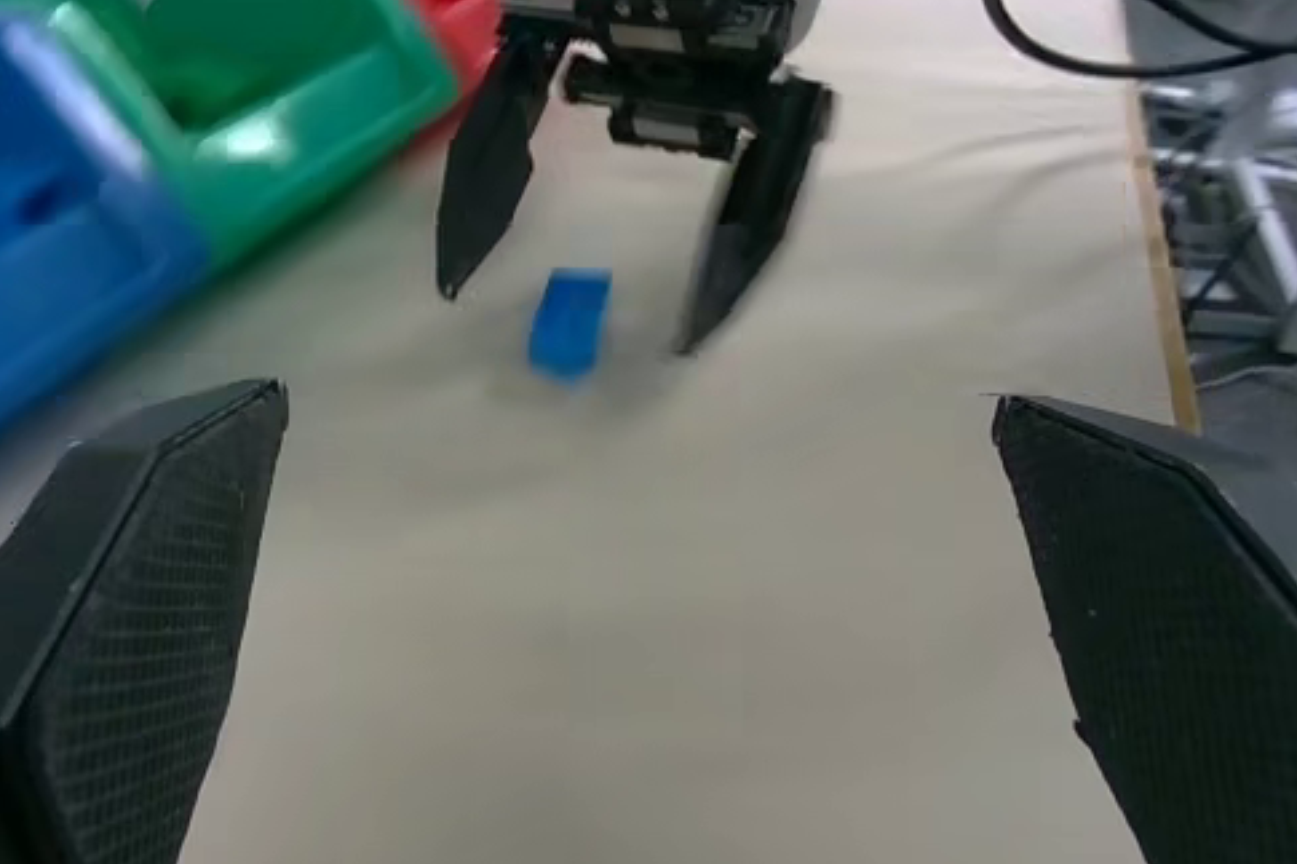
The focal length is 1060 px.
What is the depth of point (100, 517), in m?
0.068
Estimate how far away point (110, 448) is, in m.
0.076
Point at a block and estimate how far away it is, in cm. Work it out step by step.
Position in the image: (570, 319)
Edges: (535, 316), (603, 328)
Apparent size = √((603 − 535)² + (328 − 316)²) = 69 px
Physical size ≈ 1.6 cm
Depth = focal length × physical size / apparent size = 1060 × 1.6 / 69 = 24.6 cm
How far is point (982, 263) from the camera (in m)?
0.288
